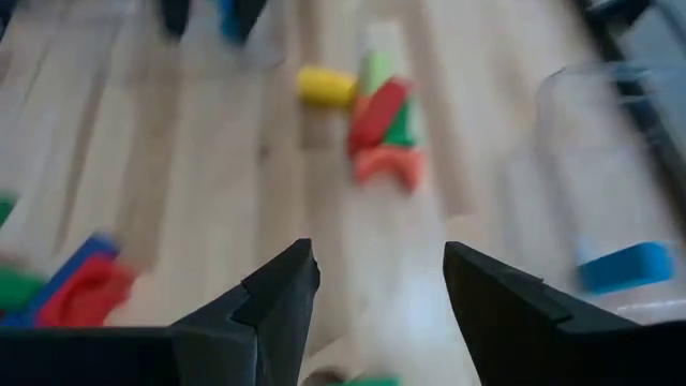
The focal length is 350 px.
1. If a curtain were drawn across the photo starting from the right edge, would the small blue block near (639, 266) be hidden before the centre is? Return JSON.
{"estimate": "yes"}
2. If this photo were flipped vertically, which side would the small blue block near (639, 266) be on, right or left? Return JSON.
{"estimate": "right"}
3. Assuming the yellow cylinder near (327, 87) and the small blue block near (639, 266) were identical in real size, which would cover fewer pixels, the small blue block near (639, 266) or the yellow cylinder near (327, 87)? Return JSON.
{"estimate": "the yellow cylinder"}
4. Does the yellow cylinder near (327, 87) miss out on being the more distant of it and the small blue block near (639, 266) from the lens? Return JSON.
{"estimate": "no"}
